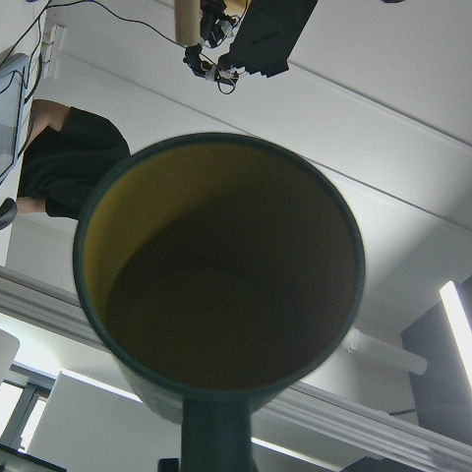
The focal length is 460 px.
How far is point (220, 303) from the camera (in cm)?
18.6
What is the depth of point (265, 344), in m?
0.176
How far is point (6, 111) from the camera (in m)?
0.979
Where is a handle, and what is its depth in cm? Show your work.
Location: (216, 428)
Edges: (182, 435), (250, 435)
Apparent size = 250 − 182 = 68 px
True size ≈ 1.5 cm
Depth = focal length × true size / apparent size = 460 × 1.5 / 68 = 10.1 cm
